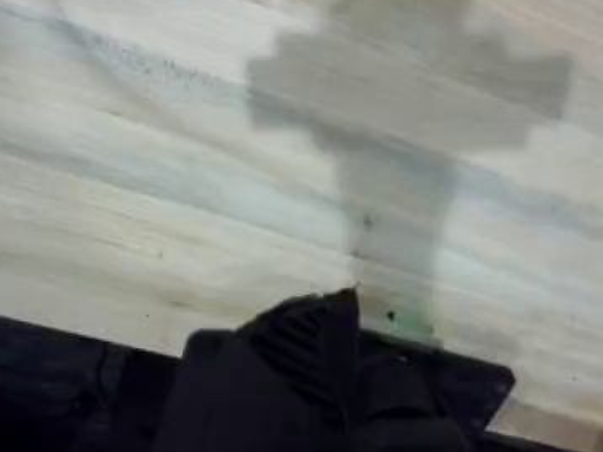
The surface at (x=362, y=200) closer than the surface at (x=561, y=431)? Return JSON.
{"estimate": true}
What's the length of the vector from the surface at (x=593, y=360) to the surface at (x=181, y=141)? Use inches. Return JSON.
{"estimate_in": 14.2}
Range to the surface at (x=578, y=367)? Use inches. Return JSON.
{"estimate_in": 18.8}
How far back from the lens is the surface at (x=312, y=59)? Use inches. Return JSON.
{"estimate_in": 14.5}
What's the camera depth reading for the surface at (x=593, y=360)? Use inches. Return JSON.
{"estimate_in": 18.6}
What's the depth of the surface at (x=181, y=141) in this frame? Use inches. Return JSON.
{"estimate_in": 15.6}
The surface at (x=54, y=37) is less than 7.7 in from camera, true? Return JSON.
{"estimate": false}
